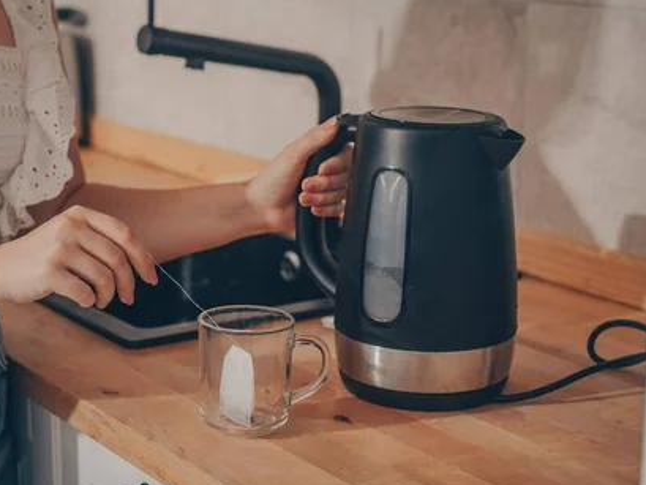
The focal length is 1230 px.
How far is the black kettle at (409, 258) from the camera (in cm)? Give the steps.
Edges: (415, 105), (413, 410)
Actual size: about 27.0 cm
Apparent size = sqrt((415 - 413)^2 + (410 - 105)^2) = 305 px
Depth = focal length * actual size / apparent size = 1230 * 27.0 / 305 = 108.9 cm
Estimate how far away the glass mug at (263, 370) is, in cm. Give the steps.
Edges: (198, 368), (329, 368)
Actual size: about 11.5 cm
Apparent size = 329 - 198 = 131 px
Depth = focal length * actual size / apparent size = 1230 * 11.5 / 131 = 108.0 cm
